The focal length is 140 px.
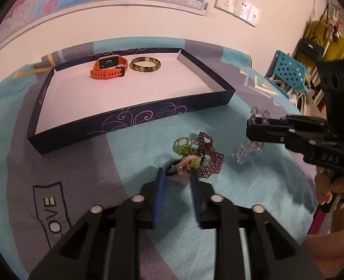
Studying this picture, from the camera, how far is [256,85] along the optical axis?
331 millimetres

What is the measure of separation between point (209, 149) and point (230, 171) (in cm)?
3.6

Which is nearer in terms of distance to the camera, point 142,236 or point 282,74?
point 142,236

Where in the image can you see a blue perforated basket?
(288,70)

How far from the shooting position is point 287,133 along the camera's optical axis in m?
0.098

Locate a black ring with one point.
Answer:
[171,170]

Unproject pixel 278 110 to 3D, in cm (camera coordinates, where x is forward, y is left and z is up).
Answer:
(27.3, -27.3, 7.5)

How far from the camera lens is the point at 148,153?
14.2 cm

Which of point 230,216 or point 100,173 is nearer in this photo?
point 230,216

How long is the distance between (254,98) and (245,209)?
28.3 centimetres

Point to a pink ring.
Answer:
(184, 165)

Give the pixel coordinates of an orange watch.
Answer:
(108, 67)

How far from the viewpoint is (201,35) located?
346 millimetres

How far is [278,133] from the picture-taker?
10.6 centimetres

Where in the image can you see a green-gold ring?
(183, 146)

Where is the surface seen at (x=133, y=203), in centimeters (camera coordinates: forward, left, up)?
(7.5, 2.3, -3.8)

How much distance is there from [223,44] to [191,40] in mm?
155

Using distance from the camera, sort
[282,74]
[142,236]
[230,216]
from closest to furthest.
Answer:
[230,216]
[142,236]
[282,74]

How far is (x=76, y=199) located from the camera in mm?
97

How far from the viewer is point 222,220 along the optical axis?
5.9 centimetres

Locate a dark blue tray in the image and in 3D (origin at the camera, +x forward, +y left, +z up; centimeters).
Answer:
(130, 124), at (15.5, 4.9, 1.7)

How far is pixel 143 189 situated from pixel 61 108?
169 mm

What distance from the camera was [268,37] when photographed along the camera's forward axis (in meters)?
0.427
